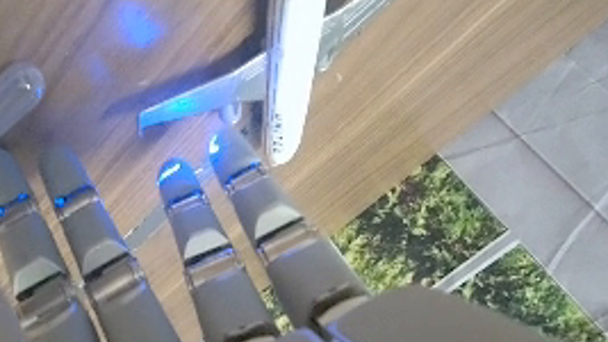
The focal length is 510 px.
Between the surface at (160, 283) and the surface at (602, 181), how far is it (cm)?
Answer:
32.5 centimetres
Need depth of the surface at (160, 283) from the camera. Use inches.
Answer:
13.1 inches
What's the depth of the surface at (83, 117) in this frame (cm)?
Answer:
17.0 centimetres
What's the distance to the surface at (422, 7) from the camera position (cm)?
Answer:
27.2 centimetres
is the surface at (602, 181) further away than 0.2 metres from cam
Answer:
yep
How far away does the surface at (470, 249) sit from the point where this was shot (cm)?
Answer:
46.7 centimetres
